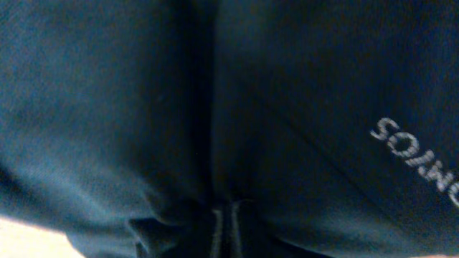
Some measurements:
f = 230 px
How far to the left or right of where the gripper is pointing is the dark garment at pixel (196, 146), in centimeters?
Left 1.3 cm
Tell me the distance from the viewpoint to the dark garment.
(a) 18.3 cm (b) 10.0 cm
b
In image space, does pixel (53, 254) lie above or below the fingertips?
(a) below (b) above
a
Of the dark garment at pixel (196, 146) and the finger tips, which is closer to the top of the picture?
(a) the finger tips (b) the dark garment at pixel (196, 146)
b
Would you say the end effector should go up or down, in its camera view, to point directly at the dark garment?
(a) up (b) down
a
